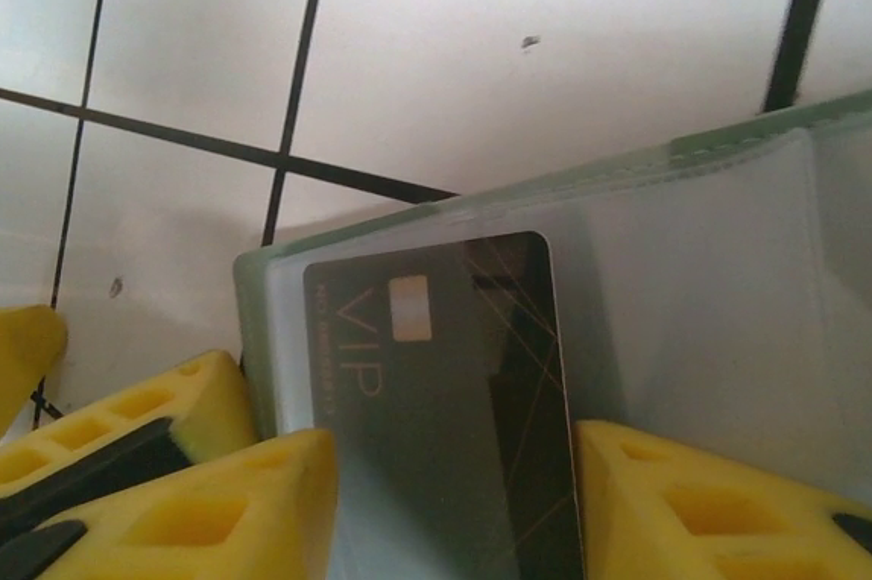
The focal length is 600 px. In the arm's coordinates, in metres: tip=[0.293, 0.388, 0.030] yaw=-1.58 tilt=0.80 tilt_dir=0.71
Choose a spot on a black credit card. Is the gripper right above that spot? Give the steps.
Black credit card: pixel (438, 369)
Where the gripper would land: (472, 449)
Gap right in the image ~ -0.006 m
Gap up in the image ~ 0.013 m
Image right, in the arm's axes = (cos(yaw), sin(yaw)) = (cos(-1.58), sin(-1.58)) = (-0.009, -1.000)
Image up, in the arm's axes = (-sin(yaw), cos(yaw)) = (1.000, -0.009)
Move = gap right * image right + gap up * image up = -0.006 * (-0.009, -1.000) + 0.013 * (1.000, -0.009) = (0.013, 0.006) m
Target = tip + move = (0.293, 0.388) + (0.013, 0.006) = (0.306, 0.394) m
Distance to move = sqrt(0.013**2 + 0.006**2) = 0.014 m
Lined up (within 0.02 m)? 0.014 < 0.02, so yes
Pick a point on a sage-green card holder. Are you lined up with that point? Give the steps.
Sage-green card holder: pixel (681, 278)
Where the gripper would land: (472, 449)
Gap right in the image ~ 0.033 m
Gap up in the image ~ 0.026 m
Image right, in the arm's axes = (cos(yaw), sin(yaw)) = (cos(-1.58), sin(-1.58)) = (-0.009, -1.000)
Image up, in the arm's axes = (-sin(yaw), cos(yaw)) = (1.000, -0.009)
Move = gap right * image right + gap up * image up = 0.033 * (-0.009, -1.000) + 0.026 * (1.000, -0.009) = (0.026, -0.033) m
Target = tip + move = (0.293, 0.388) + (0.026, -0.033) = (0.319, 0.355) m
Distance to move = sqrt(0.026**2 + (-0.033)**2) = 0.042 m
Lined up (within 0.02 m)? 0.042 >= 0.02, so no
